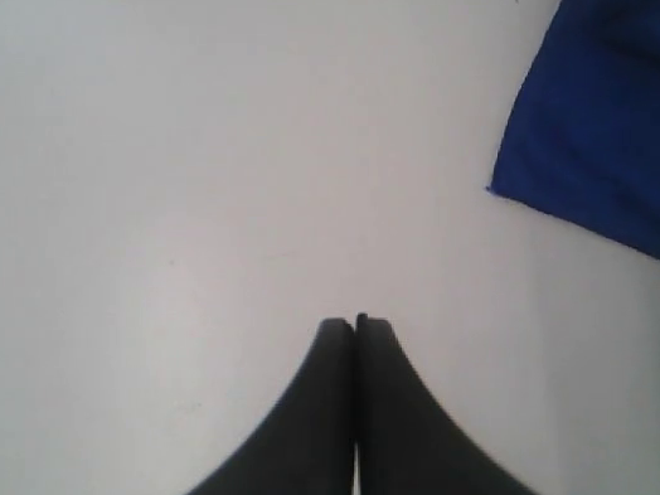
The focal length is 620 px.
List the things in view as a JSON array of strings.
["dark blue cloth", "pale tabletop", "black gripper fingers"]
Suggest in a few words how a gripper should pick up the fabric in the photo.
Pinch it gently by a corner.
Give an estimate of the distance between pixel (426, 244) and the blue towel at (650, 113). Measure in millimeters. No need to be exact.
Roughly 160 mm.
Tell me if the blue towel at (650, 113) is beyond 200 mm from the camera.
yes
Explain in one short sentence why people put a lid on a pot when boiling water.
A lid traps heat, so the water boils sooner.
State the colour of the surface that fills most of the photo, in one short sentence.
The surface is a pale, greyish white.
